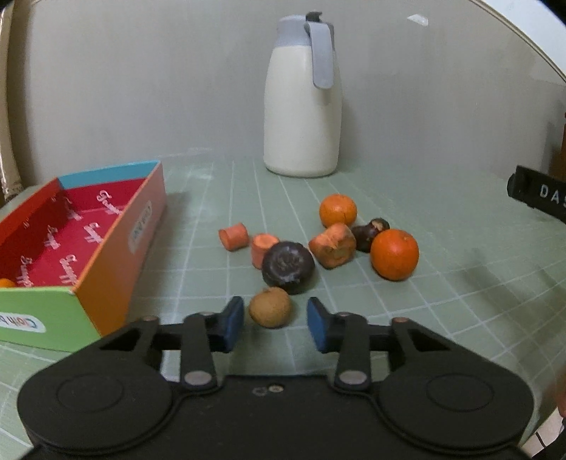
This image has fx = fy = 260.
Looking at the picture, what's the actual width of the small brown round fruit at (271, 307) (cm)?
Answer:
About 2.6 cm.
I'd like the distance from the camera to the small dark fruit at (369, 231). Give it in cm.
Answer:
Looks like 21.9 cm.
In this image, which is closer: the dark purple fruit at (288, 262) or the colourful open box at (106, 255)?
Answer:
Looks like the colourful open box.
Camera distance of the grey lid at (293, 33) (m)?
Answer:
0.298 m, roughly.
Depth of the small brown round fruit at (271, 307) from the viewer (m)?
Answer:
Looks like 0.148 m.
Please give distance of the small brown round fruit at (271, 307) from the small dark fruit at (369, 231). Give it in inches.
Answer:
Estimated: 4.7 in.
